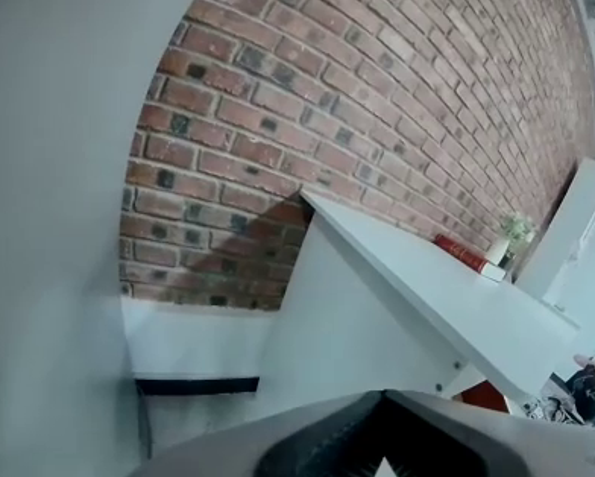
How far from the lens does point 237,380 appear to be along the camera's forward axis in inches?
28.99

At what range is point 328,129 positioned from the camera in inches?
22.27

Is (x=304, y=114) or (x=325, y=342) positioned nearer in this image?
(x=325, y=342)

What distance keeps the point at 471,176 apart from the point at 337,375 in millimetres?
891

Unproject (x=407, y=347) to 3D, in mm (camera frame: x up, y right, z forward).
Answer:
(-118, 115, 209)

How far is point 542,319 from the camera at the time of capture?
382mm

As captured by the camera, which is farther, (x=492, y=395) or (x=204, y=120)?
(x=204, y=120)

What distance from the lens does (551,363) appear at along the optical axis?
138mm

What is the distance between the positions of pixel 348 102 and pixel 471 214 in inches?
28.75

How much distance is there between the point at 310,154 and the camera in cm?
58.1

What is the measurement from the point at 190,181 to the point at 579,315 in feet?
10.689

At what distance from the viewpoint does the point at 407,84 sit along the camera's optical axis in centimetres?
54.9

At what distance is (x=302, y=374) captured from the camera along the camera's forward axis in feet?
1.418

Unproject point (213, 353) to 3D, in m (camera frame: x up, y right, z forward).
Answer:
(-0.345, -0.283, 0.689)

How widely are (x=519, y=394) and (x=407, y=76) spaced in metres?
0.744

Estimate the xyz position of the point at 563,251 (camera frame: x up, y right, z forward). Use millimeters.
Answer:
(2, 1771, 882)

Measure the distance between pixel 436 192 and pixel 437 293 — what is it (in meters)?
0.647

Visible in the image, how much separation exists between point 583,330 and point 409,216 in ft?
8.780

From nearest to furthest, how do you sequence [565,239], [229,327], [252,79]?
[252,79], [229,327], [565,239]

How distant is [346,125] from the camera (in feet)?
1.871

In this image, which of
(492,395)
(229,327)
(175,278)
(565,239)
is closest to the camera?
(492,395)

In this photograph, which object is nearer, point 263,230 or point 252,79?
point 252,79

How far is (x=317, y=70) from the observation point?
500 mm
